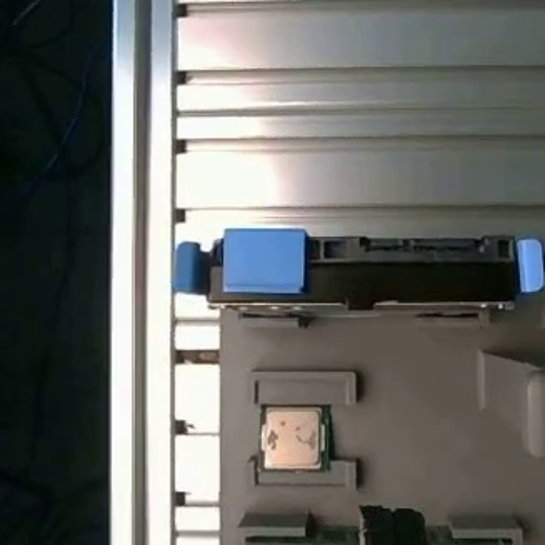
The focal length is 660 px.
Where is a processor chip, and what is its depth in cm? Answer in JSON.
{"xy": [295, 429], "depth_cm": 35.1}
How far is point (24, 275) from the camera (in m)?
1.185
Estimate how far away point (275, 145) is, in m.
0.374
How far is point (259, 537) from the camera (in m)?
0.343
